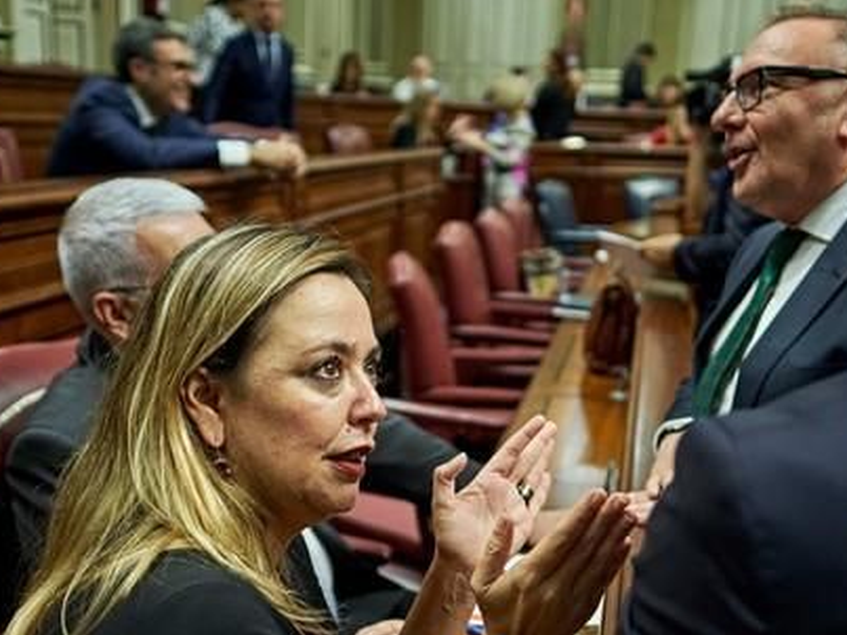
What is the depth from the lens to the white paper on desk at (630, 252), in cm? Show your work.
Edges: (608, 230), (644, 279)
True size parallel to the image plane ~ 19.0 cm
Size in pixels = sqrt((644 - 608)**2 + (279 - 230)**2) = 61 px
Focal length ~ 1020 px
Depth = focal length * true size / size in pixels = 1020 * 19.0 / 61 = 317.7 cm
